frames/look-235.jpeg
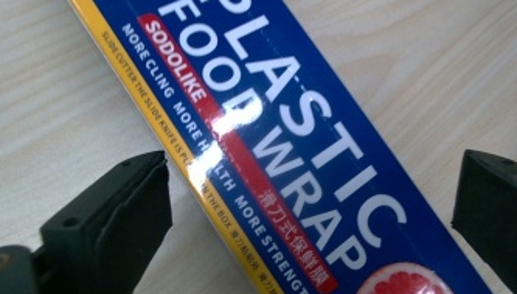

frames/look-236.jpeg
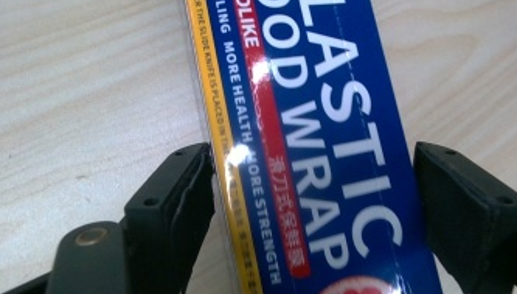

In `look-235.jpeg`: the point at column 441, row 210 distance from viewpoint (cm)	15
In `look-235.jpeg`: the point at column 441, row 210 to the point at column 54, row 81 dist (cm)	17
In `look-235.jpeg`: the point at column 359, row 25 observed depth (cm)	16
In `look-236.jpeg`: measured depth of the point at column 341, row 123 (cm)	9
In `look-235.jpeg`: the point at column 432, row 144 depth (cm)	15
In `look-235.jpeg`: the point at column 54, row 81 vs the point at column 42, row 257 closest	point at column 42, row 257
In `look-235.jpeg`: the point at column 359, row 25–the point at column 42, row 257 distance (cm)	16
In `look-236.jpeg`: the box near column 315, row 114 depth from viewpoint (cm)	9
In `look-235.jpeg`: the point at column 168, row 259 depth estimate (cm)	13
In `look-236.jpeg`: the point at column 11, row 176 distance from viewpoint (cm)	12
